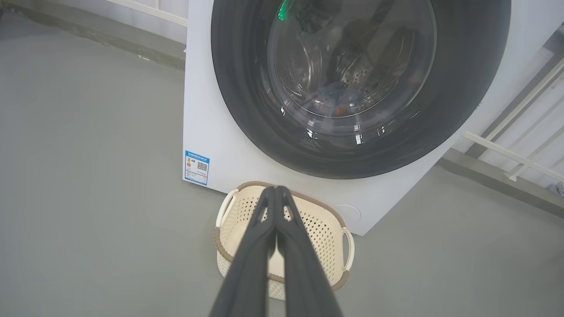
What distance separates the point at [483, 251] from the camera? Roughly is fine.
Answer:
79 centimetres
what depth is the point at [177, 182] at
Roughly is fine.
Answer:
61 centimetres
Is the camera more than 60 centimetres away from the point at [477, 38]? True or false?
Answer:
False
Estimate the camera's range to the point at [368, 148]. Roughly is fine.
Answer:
43 centimetres
